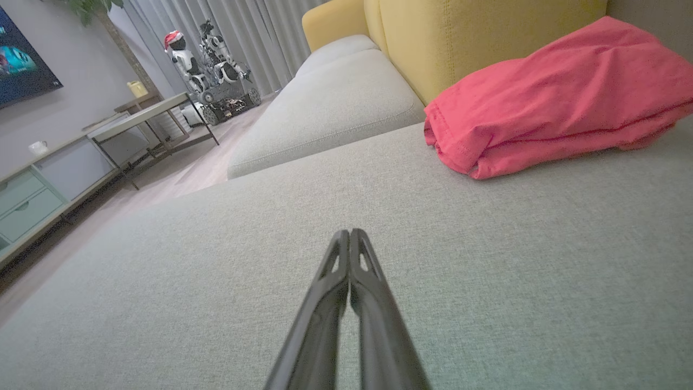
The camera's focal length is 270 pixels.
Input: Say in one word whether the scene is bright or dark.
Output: Bright
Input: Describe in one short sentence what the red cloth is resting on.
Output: The red cloth is resting on the grey seat of the sofa.
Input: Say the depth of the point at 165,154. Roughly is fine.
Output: around 2.4 m
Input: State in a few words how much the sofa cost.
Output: Can't tell from the photo
